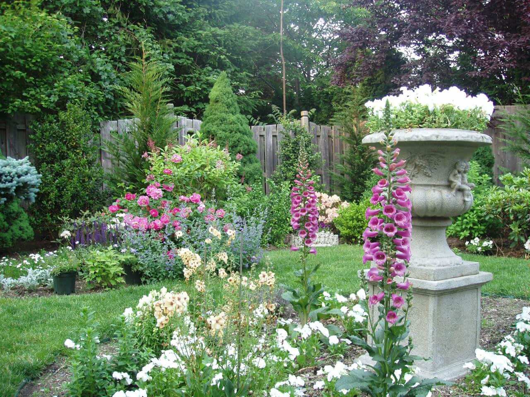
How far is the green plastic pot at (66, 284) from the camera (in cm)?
487.9
